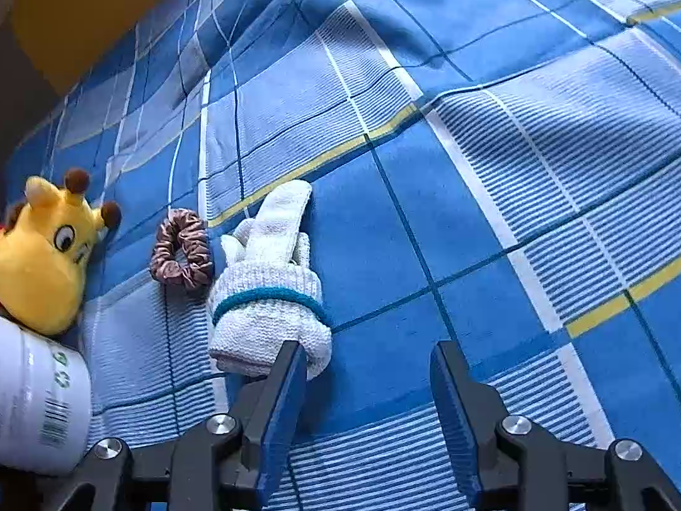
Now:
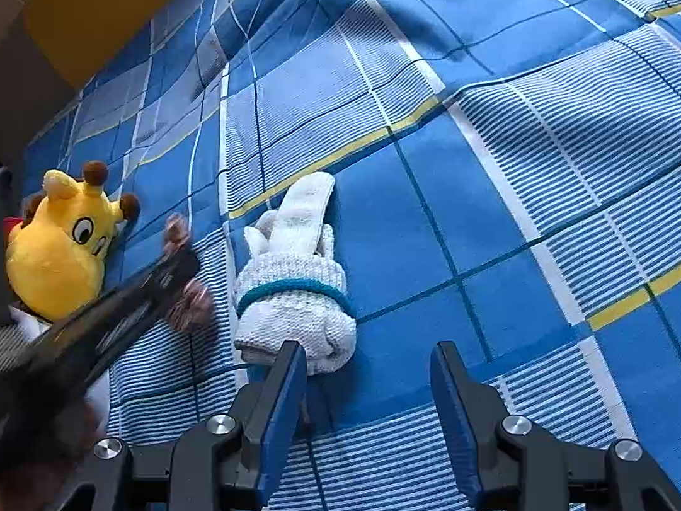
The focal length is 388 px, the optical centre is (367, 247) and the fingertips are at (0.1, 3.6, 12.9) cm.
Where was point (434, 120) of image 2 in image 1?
[412, 127]
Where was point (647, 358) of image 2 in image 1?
[628, 364]
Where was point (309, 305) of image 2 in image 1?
[283, 313]
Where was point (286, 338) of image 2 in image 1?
[265, 345]
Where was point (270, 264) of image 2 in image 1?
[245, 273]
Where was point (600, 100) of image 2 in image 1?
[580, 105]
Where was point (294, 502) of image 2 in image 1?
out of view
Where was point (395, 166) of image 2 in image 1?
[371, 174]
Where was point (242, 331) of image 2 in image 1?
[216, 339]
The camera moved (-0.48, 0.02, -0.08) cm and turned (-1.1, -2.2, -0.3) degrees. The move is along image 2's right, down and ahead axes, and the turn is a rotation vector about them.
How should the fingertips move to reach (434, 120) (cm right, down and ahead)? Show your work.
Same point in image 1: (412, 127)
Lens distortion: small
Corrected for the turn = (412, 127) rotated by (1.1, 2.2, 0.3) degrees = (428, 118)
Shift in x = 428 - 434 = -6 px, too small to triangulate
Estimated depth ≈ 22.3 cm
Right of the camera ≈ 4.1 cm
Down from the camera ≈ -7.6 cm
Offset = (right, down, depth) - fingertips = (4.1, -7.6, 22.3) - (0.1, 3.6, 12.9) = (4.0, -11.2, 9.4) cm
If I closed now, would that point be between the fingertips? no
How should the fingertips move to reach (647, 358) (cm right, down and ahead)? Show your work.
Same point in image 1: (628, 364)
Lens distortion: too large to triangulate
Estimated depth ≈ 12.5 cm
Right of the camera ≈ 11.6 cm
Down from the camera ≈ 4.6 cm
Offset = (right, down, depth) - fingertips = (11.6, 4.6, 12.5) - (0.1, 3.6, 12.9) = (11.5, 1.0, -0.4) cm
If I closed now, would that point be between the fingertips? no
